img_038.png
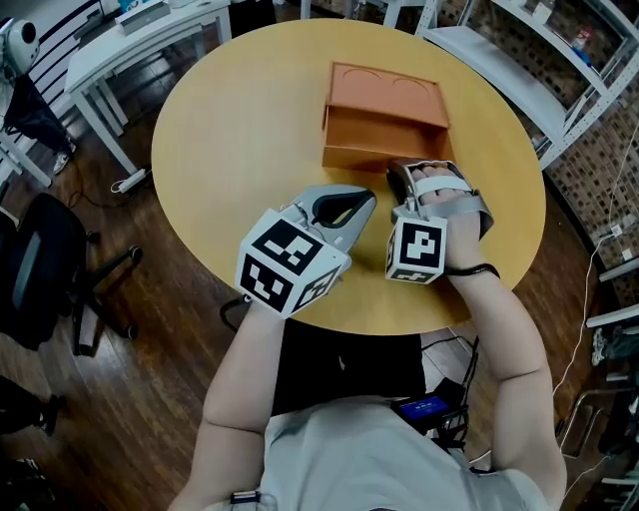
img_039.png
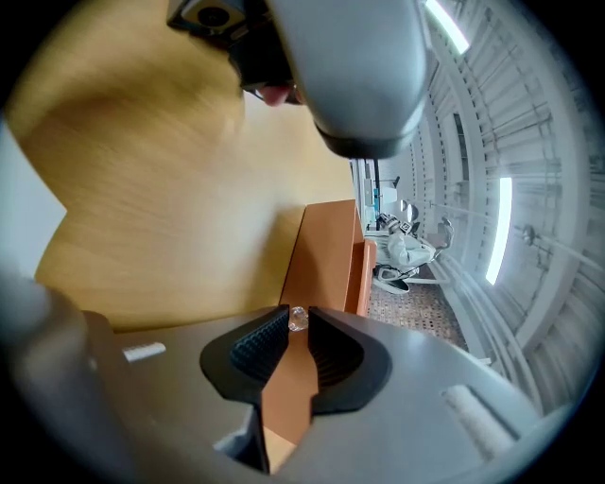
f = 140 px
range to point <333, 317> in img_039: 8.6 cm
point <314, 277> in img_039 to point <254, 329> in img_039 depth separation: 6.8 cm
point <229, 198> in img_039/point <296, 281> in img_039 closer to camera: point <229, 198> in img_039
